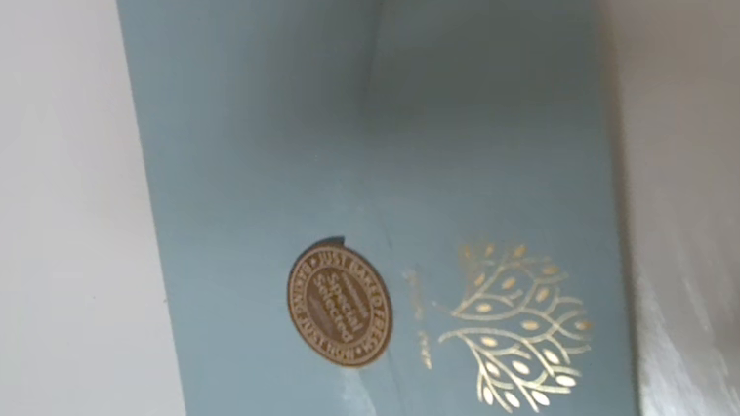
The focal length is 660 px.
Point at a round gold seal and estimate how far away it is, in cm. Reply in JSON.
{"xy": [336, 287], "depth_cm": 14.7}
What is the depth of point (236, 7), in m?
0.149
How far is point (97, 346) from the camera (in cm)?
18.5
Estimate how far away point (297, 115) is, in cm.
14.6
